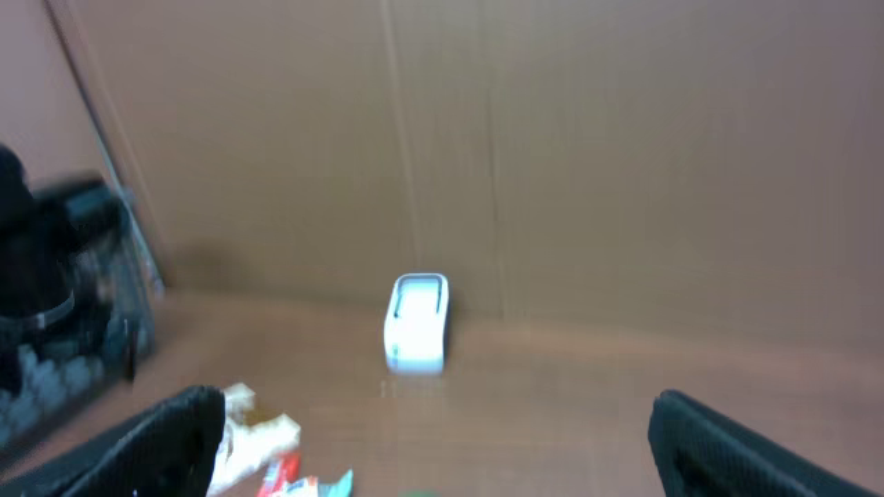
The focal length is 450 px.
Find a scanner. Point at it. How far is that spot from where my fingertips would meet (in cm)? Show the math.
Where the fingertips would meet: at (437, 410), depth ≈ 9.5 cm
Scanner: at (419, 325), depth ≈ 66.8 cm
Ahead = object depth − fingertip depth = 66.8 − 9.5 = 57.3 cm
Right of the fingertips ≈ -2.8 cm
Down from the fingertips ≈ 8.3 cm
Total distance = √(ahead² + right² + down²) = √(57.3² + (-2.8)² + 8.3²) = 58.0 cm
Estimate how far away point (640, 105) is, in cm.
56.2
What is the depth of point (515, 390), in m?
0.607
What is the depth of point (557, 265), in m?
0.692
